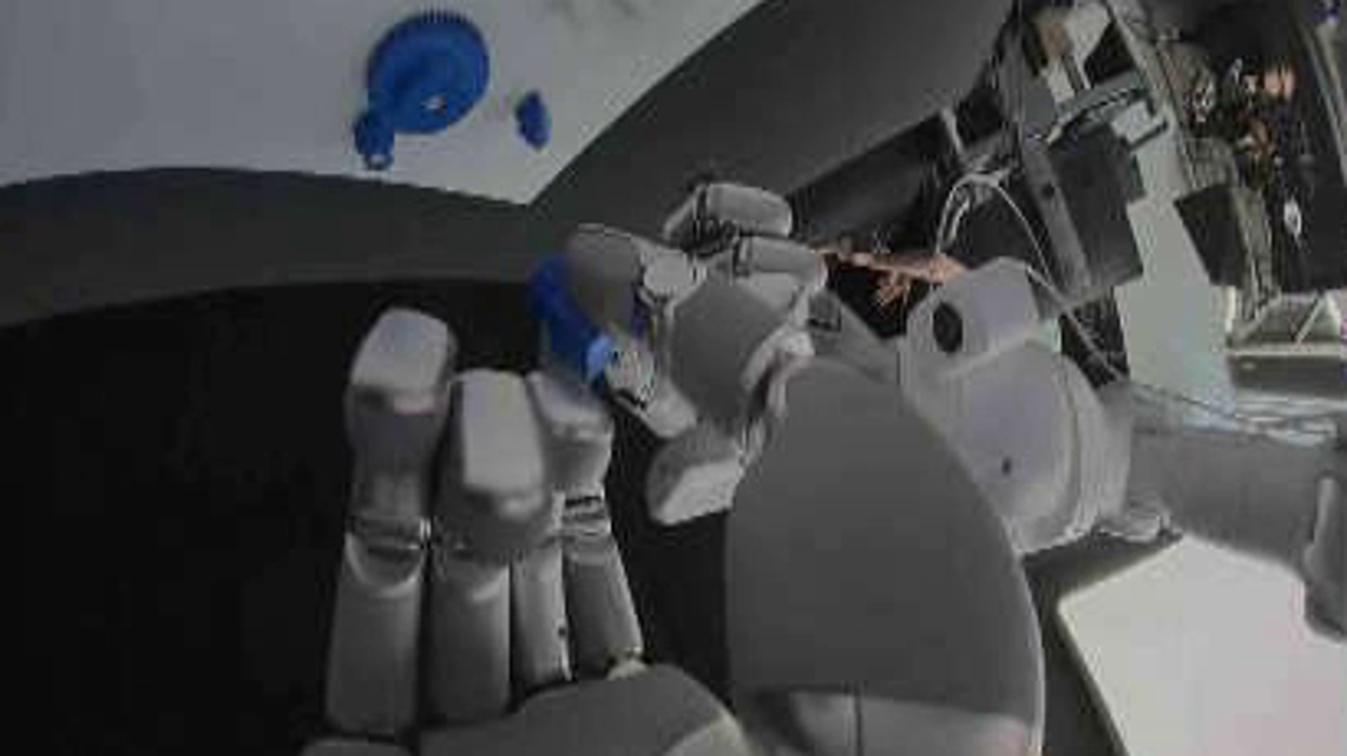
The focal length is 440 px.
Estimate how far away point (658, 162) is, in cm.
39.8
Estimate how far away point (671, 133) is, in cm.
35.5
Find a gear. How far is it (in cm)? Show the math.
Pixel: (418, 73)
Endpoints: (428, 14), (428, 129)
Apparent size = 129 - 14 = 115 px
Actual size ≈ 4.6 cm
Depth = focal length * actual size / apparent size = 440 * 4.6 / 115 = 17.6 cm
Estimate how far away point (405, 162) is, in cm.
23.2
